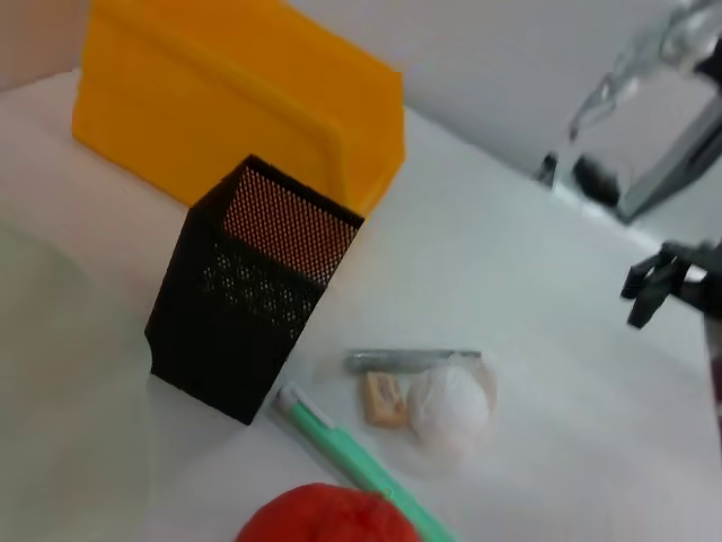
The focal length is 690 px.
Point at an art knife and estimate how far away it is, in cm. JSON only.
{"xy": [351, 453], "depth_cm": 37.4}
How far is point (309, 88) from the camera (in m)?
0.534
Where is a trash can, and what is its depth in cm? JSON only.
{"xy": [238, 102], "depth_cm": 42.1}
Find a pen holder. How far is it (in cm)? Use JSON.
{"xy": [254, 288], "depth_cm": 31.7}
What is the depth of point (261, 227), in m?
0.380
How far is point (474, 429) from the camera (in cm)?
41.1
